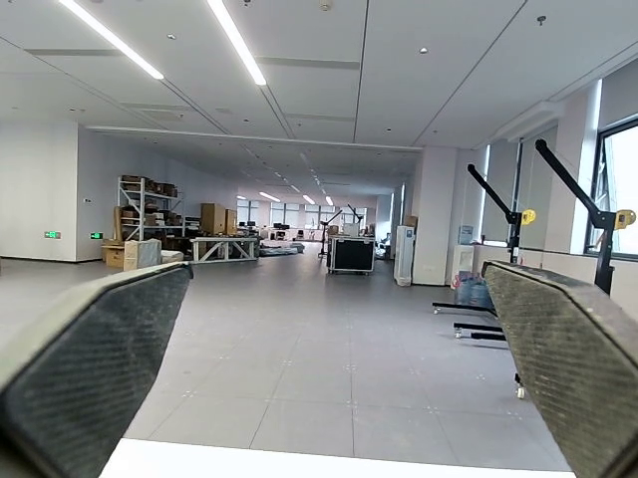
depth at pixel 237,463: 40.9 cm
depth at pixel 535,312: 7.3 cm
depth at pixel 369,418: 175.8 cm
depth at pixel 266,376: 213.4 cm
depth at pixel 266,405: 181.9 cm
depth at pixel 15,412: 4.5 cm
